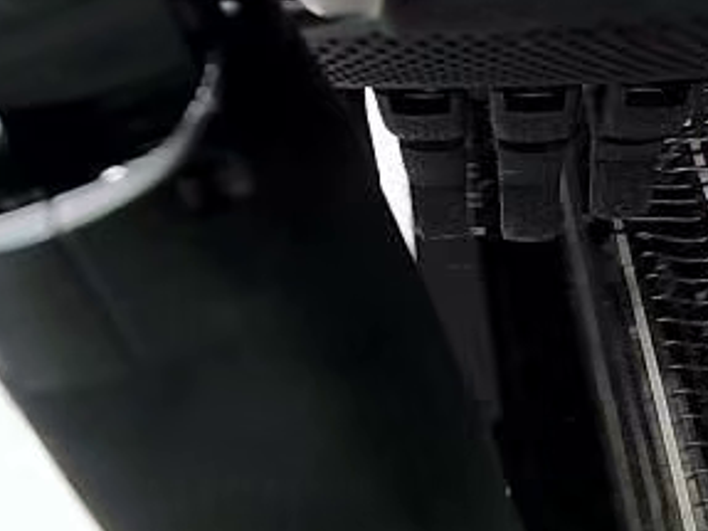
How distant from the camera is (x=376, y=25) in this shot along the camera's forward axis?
0.195 feet

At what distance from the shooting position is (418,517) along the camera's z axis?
6.2cm

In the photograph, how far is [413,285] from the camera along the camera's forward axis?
0.207 ft

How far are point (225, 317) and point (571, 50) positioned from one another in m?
0.040

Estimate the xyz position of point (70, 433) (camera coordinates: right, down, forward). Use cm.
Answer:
(-2.0, 1.2, 5.6)

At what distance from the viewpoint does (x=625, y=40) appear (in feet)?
0.212

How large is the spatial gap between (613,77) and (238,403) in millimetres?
48

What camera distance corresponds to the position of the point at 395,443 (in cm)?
6.0

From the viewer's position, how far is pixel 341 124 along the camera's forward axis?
57 millimetres

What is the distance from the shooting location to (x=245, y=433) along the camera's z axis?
0.182 feet

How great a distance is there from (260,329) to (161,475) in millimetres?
14

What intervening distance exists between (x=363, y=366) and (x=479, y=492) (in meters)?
0.020

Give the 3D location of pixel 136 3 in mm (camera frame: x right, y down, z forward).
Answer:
(-13, -16, 49)

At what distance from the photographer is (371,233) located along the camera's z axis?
0.058m

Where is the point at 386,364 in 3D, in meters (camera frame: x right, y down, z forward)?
(0.002, 0.008, 0.058)

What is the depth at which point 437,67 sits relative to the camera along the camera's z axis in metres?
0.070

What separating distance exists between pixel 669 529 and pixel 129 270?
40.0 cm

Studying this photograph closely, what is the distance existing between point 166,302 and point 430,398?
0.024 meters
